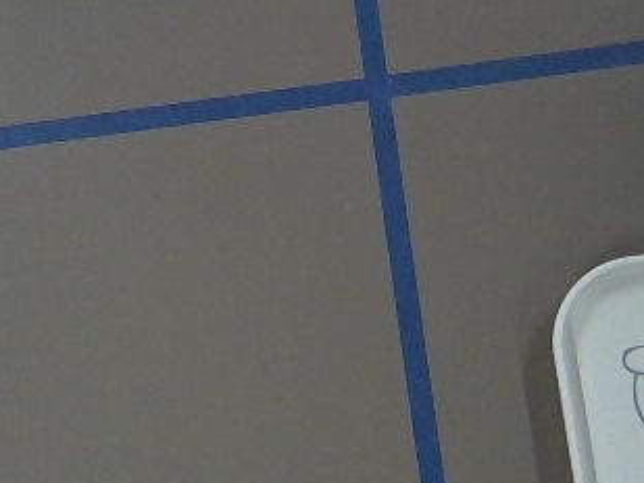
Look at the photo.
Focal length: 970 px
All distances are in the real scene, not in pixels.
### For the log: distance between pixel x=159, y=217 and pixel x=101, y=171?
Somewhere around 1.3 inches.

### Range to pixel x=182, y=198?
Estimated at 16.2 inches.

### How far away does pixel x=461, y=96 sit from the point where this was shot?
I'd estimate 16.4 inches.

